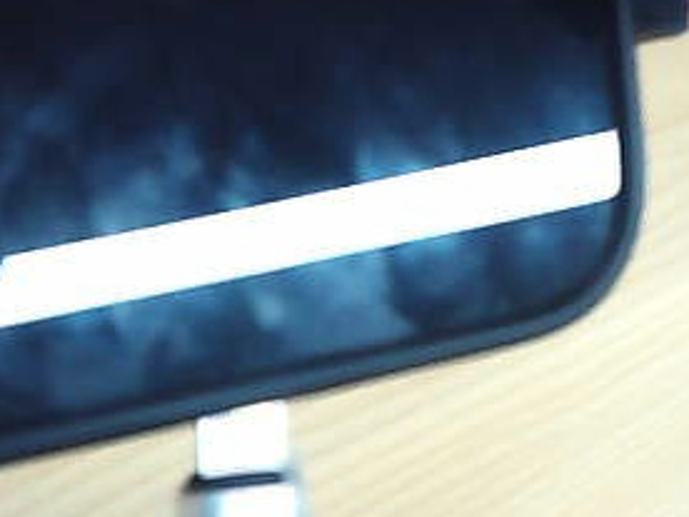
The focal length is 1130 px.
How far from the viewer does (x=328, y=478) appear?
0.653 feet

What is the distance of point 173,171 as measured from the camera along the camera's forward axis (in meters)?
0.081

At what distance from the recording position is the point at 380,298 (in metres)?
0.085

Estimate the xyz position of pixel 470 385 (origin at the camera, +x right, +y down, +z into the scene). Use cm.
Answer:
(2.6, 2.6, 23.2)

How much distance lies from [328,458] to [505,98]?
119mm

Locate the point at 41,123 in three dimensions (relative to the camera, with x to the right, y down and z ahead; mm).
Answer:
(-21, -9, 78)

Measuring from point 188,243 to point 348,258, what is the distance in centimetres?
1.2

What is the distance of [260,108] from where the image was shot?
3.33 inches

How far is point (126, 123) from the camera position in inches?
3.17

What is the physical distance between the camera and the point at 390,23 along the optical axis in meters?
0.089

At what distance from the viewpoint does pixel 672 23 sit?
0.122 meters

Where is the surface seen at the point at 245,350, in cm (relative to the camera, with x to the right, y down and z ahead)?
(-0.7, 0.7, 8.1)

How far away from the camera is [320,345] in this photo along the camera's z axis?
8.3 cm

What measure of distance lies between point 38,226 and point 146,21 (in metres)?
0.017

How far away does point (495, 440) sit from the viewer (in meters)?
0.232

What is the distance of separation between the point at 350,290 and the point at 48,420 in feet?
0.077

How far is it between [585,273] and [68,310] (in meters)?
0.043
